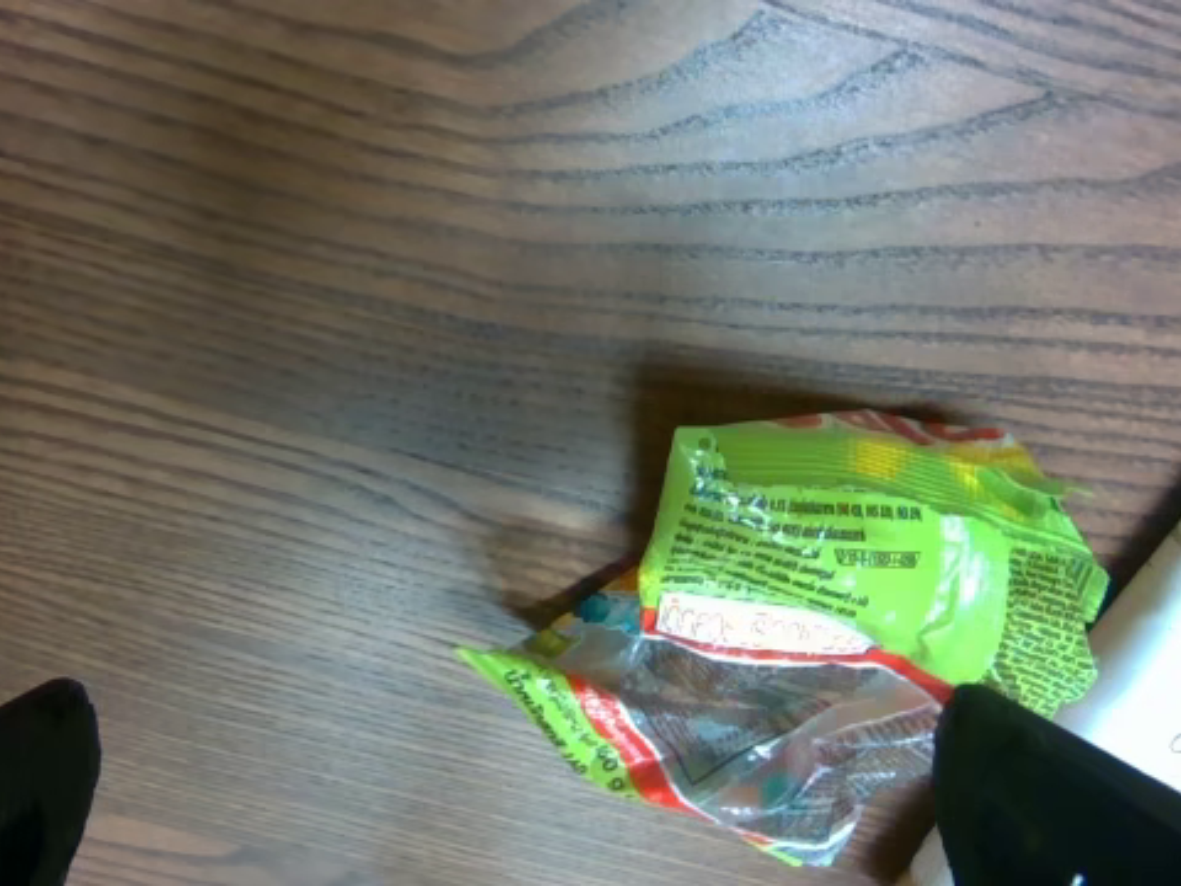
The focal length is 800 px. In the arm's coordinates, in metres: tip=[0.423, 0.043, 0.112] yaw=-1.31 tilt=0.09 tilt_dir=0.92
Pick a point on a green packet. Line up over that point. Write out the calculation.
Green packet: pixel (872, 574)
Going straight down, the gripper lands at: (526, 400)
Gap right in the image: about 0.072 m
Gap up in the image: about -0.016 m
Image right, in the arm's axes = (cos(yaw), sin(yaw)) = (cos(-1.31), sin(-1.31)) = (0.258, -0.966)
Image up, in the arm's axes = (-sin(yaw), cos(yaw)) = (0.966, 0.258)
Move = gap right * image right + gap up * image up = 0.072 * (0.258, -0.966) + (-0.016) * (0.966, 0.258) = (0.003, -0.074) m
New position = tip + move = (0.423, 0.043) + (0.003, -0.074) = (0.426, -0.031) m
Length of the move = sqrt(0.003^2 + (-0.074)^2) = 0.074 m
Lined up before moving (within 0.02 m)? 0.074 >= 0.02, so no
